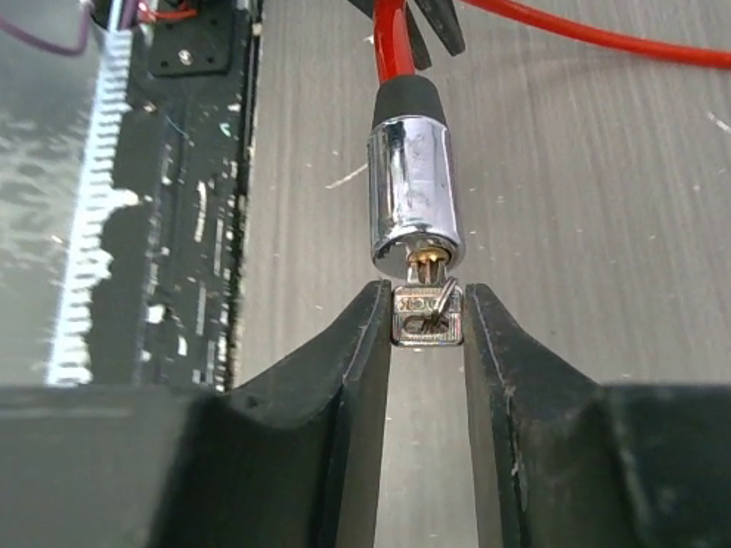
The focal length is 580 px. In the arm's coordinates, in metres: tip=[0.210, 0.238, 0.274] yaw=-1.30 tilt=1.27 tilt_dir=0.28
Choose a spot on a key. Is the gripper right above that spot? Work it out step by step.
Key: at (426, 313)
Spot straight below the gripper: (428, 294)
Offset right in the picture ≈ -0.001 m
Offset up in the picture ≈ -0.006 m
Picture right, in the arm's axes = (cos(yaw), sin(yaw)) = (cos(-1.30), sin(-1.30)) = (0.267, -0.964)
Picture up, in the arm's axes = (-sin(yaw), cos(yaw)) = (0.964, 0.267)
Move = offset right × picture right + offset up × picture up = -0.001 × (0.267, -0.964) + (-0.006) × (0.964, 0.267) = (-0.006, -0.001) m
New position = tip + move = (0.210, 0.238) + (-0.006, -0.001) = (0.204, 0.237) m
Distance to move = √((-0.006)² + (-0.001)²) = 0.006 m
Lined up (within 0.02 m)? 0.006 < 0.02, so yes
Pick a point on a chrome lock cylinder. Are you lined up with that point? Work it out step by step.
Chrome lock cylinder: at (412, 192)
Spot straight below the gripper: (428, 294)
Offset right in the picture ≈ -0.003 m
Offset up in the picture ≈ 0.025 m
Picture right, in the arm's axes = (cos(yaw), sin(yaw)) = (cos(-1.30), sin(-1.30)) = (0.267, -0.964)
Picture up, in the arm's axes = (-sin(yaw), cos(yaw)) = (0.964, 0.267)
Move = offset right × picture right + offset up × picture up = -0.003 × (0.267, -0.964) + 0.025 × (0.964, 0.267) = (0.023, 0.010) m
New position = tip + move = (0.210, 0.238) + (0.023, 0.010) = (0.233, 0.248) m
Distance to move = √(0.023² + 0.010²) = 0.025 m
Lined up (within 0.02 m)? 0.025 ≥ 0.02, so no
